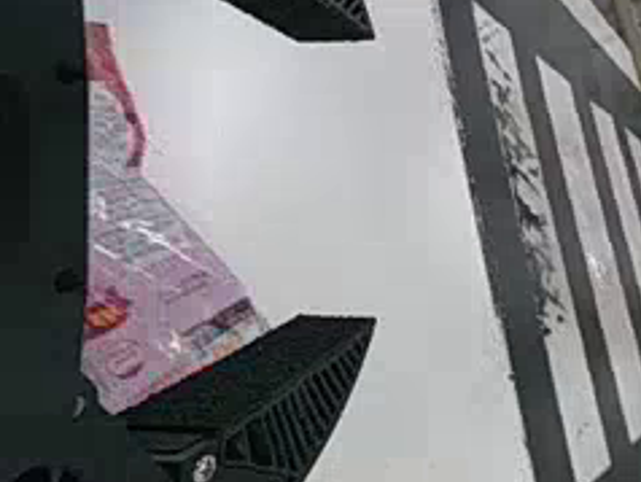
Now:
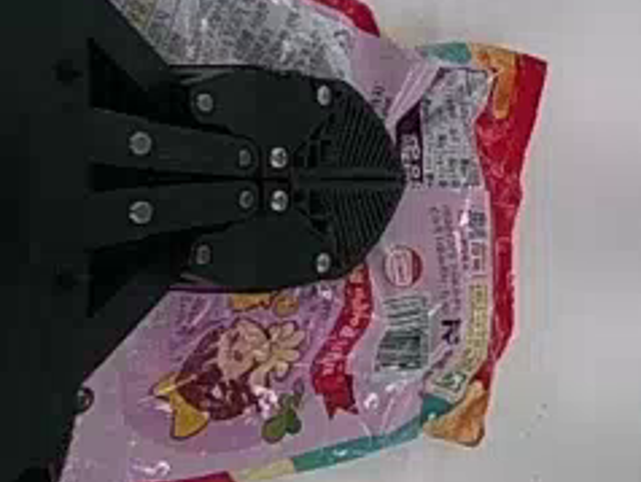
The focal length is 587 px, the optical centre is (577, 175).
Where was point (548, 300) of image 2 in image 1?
[373, 443]
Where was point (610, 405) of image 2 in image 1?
out of view
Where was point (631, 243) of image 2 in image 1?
[462, 372]
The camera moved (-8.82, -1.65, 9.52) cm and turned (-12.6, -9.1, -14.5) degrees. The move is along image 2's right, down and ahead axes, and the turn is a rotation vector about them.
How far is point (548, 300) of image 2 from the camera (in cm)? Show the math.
Same point in image 1: (373, 443)
Lens distortion: small
Corrected for the turn = (373, 443) rotated by (12.6, 9.1, 14.5) degrees = (443, 251)
Shift in x = 443 - 548 = -105 px
Pixels from centre = 443 - 577 = -134 px
Depth = (focal length * move right - pixels from centre * move ahead) / shift = (587 * (-8.82) - (-134) * 9.52) / (-105) = (-5177.34 - (-1275.68)) / (-105) = -3901.66 / (-105) = 37.2 cm
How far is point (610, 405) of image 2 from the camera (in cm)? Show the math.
Same point in image 1: out of view, so can't triangulate
Depth ≈ 44.3 cm
